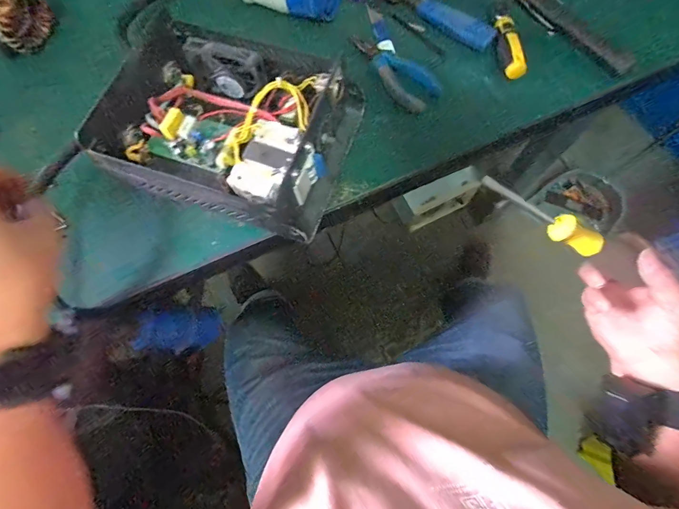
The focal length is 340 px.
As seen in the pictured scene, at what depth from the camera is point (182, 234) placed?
0.385 metres

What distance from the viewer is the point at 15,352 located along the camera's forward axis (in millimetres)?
217

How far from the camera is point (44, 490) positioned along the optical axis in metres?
0.238

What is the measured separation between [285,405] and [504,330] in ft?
1.275

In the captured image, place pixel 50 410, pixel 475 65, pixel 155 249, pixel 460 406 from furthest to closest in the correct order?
pixel 475 65, pixel 155 249, pixel 460 406, pixel 50 410

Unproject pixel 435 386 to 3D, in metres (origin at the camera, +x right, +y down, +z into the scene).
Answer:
(0.104, 0.142, 0.371)

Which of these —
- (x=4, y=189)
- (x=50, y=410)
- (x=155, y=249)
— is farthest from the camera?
(x=155, y=249)

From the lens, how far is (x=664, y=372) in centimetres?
29.9

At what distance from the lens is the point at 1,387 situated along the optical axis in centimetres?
20.9

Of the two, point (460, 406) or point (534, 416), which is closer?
point (460, 406)

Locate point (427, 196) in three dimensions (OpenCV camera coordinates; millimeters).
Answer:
(299, -199, 1169)

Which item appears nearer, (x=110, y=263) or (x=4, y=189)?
(x=4, y=189)

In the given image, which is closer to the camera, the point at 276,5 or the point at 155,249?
the point at 155,249

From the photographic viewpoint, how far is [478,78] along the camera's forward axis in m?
0.446

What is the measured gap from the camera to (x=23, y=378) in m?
0.221

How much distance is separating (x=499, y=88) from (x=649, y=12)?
271 mm

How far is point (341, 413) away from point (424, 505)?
125mm

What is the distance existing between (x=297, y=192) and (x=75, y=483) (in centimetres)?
28.6

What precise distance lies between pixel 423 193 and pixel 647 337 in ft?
3.007

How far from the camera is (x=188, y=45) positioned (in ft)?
1.124

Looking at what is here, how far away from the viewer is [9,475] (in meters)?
0.222

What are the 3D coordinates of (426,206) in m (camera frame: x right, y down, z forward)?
(0.304, -0.168, 1.193)

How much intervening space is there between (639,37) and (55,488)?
0.874 metres
